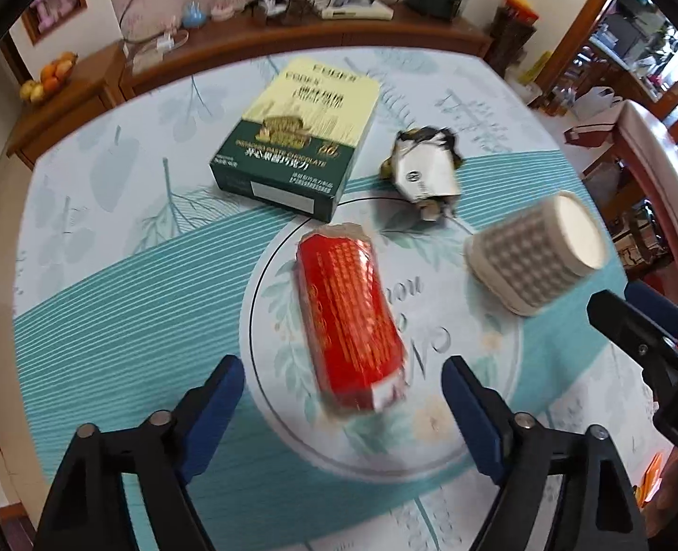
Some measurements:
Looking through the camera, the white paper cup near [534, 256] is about 6 inches away.
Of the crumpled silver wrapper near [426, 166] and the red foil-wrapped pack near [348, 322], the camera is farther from the crumpled silver wrapper.
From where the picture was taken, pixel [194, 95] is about 9 inches away.
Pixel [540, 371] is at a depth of 7 inches.
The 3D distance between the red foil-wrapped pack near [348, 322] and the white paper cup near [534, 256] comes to 5 inches.
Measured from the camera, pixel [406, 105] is 10 inches away.
